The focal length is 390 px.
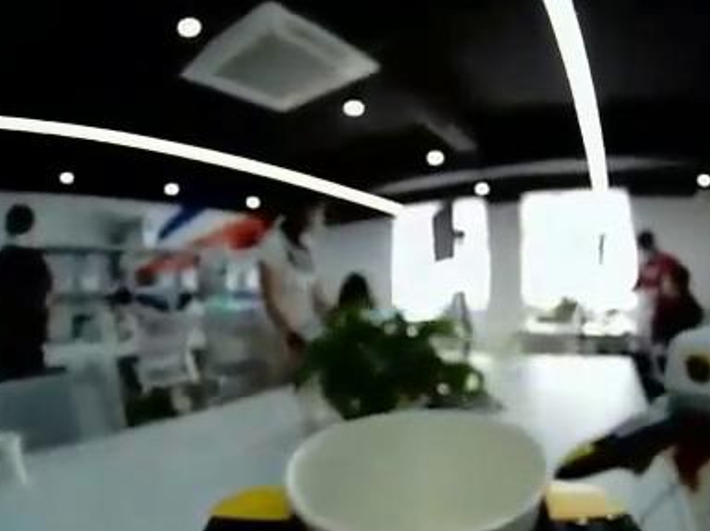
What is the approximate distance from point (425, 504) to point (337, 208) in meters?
6.784

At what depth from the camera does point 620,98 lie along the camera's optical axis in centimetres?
266.6

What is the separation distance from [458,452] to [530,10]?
2688mm

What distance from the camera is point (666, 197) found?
3832 mm

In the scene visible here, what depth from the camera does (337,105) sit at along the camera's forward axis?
3.439 metres

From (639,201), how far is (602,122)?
5.340 feet

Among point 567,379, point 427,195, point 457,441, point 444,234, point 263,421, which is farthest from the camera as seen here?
point 427,195

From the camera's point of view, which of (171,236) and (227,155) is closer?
(227,155)

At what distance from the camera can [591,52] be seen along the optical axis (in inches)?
86.02

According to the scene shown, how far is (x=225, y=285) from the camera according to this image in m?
4.694

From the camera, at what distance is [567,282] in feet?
15.123

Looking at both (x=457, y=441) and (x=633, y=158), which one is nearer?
(x=457, y=441)

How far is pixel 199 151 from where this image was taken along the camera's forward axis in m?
3.609

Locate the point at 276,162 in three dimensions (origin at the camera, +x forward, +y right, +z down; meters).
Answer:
(4.707, -0.985, -1.285)

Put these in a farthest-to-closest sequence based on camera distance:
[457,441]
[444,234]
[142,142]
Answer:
[142,142] > [444,234] > [457,441]

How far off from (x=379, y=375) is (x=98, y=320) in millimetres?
4625

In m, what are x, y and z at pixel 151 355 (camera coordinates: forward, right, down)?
(2.537, -1.505, 0.596)

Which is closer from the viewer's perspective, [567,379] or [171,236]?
[567,379]

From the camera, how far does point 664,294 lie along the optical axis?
212.8cm

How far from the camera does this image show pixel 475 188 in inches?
215.47

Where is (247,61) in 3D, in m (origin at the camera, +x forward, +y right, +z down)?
(2.096, -0.683, -1.247)

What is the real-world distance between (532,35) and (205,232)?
4.815m

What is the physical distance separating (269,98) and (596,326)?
3.245 metres
